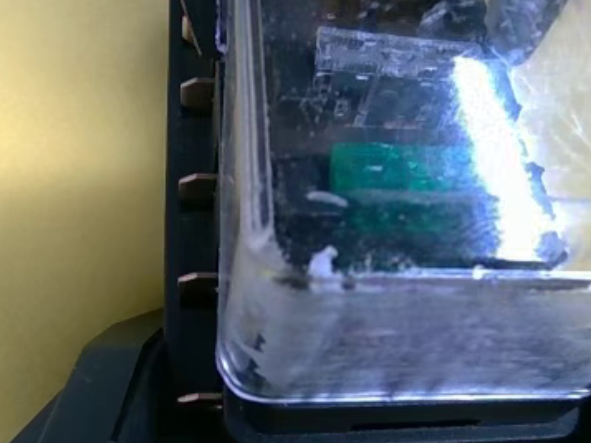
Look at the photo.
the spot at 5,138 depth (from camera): 109 mm
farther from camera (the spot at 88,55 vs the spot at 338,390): the spot at 88,55
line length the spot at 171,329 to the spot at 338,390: 23 mm
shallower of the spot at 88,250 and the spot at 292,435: the spot at 292,435
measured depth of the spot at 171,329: 74 mm
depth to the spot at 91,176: 107 mm
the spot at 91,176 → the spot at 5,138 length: 17 mm
